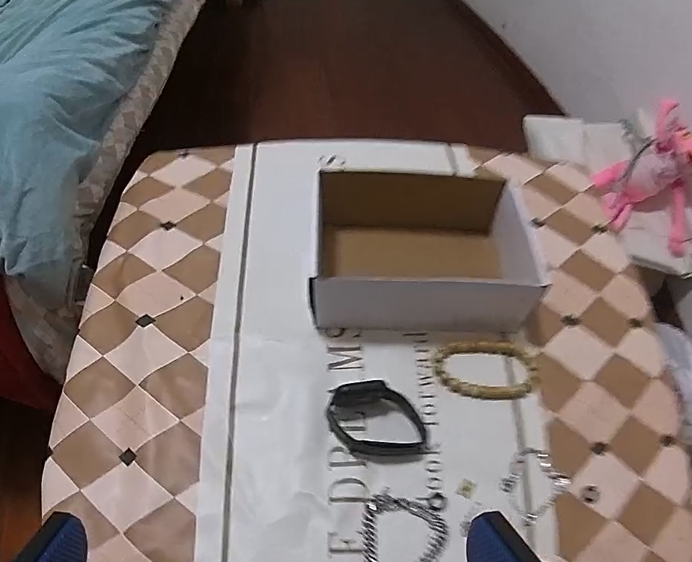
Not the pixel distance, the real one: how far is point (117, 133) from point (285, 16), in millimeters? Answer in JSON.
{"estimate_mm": 1657}
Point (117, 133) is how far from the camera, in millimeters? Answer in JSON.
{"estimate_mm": 593}
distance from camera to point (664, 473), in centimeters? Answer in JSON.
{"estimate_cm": 31.1}
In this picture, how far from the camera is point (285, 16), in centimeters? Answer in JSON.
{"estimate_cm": 189.0}
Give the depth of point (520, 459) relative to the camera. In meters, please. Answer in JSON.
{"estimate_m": 0.320}
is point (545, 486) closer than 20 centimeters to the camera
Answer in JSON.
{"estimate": false}
